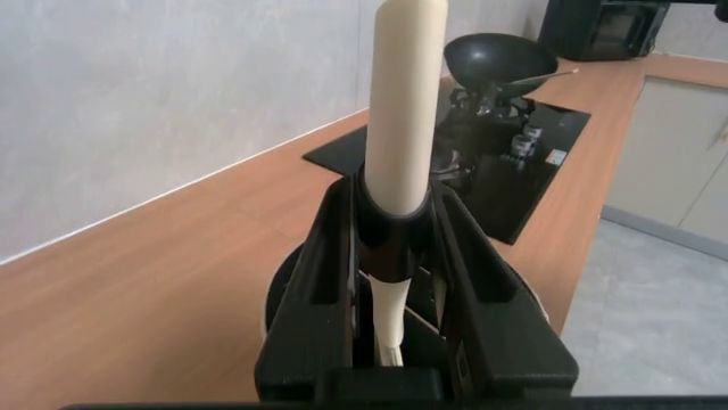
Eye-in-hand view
[request] Compare the depth of the point at (709,294) and the point at (248,120). Which is farther?
[reply] The point at (709,294).
[request] Please tell me the depth of the point at (146,376) as seen from the camera. In cm, please.
[reply] 36.0 cm.
[request] I'd like the distance from the camera to the point at (118,295). In cm, please.
[reply] 44.2 cm.
[request] What distance is the point at (709,331) from the camera at? In cm, please.
[reply] 132.5 cm.
[request] Need the camera-distance difference: the point at (237,29) minus the point at (107,357). In cm, please.
[reply] 28.8 cm.
